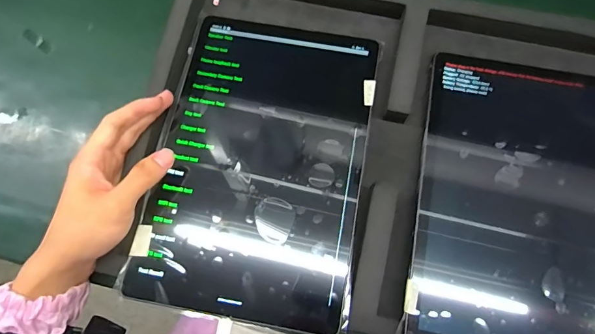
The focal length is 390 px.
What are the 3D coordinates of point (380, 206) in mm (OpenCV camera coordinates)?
(66, 31, 308)

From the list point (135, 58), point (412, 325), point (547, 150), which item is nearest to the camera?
point (412, 325)

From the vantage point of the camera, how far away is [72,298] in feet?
0.989

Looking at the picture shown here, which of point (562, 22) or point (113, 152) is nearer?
point (113, 152)

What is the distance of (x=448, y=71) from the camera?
1.119ft

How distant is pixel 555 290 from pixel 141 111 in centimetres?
34.5

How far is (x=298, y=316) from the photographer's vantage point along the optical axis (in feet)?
0.937

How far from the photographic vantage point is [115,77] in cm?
37.8

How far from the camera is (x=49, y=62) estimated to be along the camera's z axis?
1.245ft

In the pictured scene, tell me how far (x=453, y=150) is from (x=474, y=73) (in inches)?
3.04

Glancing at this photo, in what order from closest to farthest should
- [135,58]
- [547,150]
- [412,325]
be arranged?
[412,325] → [547,150] → [135,58]

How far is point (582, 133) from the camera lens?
32.0 cm

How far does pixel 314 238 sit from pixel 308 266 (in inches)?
0.86

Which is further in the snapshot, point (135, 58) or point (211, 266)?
point (135, 58)

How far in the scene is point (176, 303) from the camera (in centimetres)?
29.0

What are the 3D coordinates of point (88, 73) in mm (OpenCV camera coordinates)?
(-203, -90, 378)

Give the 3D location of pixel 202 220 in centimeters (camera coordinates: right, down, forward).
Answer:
(-7.5, 4.2, 30.8)

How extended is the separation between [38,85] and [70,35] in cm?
5.9

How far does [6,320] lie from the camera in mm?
280

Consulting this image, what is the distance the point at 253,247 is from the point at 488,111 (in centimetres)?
22.9

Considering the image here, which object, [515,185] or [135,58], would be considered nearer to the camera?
[515,185]

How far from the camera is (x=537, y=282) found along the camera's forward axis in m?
0.290

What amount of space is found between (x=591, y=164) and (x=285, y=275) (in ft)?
0.867
